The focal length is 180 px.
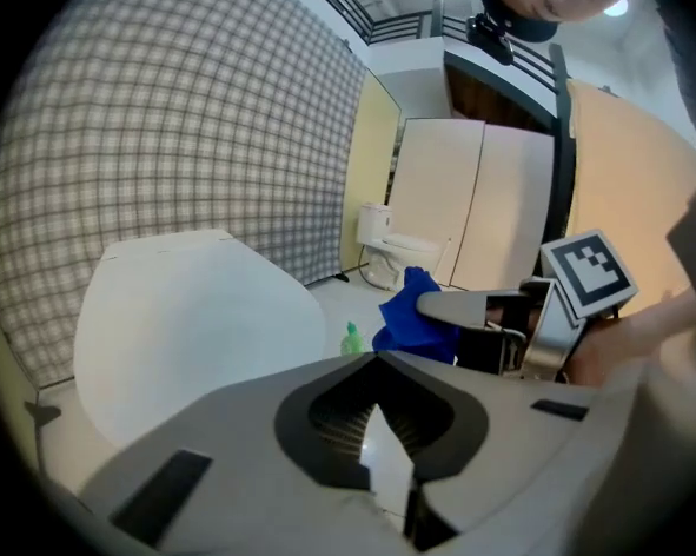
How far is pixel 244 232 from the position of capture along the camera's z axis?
29.84 inches

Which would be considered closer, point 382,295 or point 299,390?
point 299,390

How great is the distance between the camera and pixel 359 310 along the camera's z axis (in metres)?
1.119

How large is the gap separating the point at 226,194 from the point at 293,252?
492 mm

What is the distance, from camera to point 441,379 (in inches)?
2.60

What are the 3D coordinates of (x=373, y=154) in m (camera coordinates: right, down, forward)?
(0.206, -1.066, 1.328)

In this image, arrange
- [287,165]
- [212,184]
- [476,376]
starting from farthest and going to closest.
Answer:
[287,165] → [212,184] → [476,376]

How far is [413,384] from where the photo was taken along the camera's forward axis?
0.231 ft

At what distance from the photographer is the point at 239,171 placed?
0.630 metres

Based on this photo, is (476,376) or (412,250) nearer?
(476,376)

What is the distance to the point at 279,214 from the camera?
2.889 ft

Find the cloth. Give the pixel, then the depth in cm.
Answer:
(409, 317), 17.5 cm

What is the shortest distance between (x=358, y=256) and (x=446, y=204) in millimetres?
998

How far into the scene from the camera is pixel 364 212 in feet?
4.173

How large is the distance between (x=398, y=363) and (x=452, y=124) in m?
2.167

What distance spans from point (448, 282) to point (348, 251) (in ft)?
3.409

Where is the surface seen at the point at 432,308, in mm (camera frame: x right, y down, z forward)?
(80, 30, 157)

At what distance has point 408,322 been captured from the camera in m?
0.173
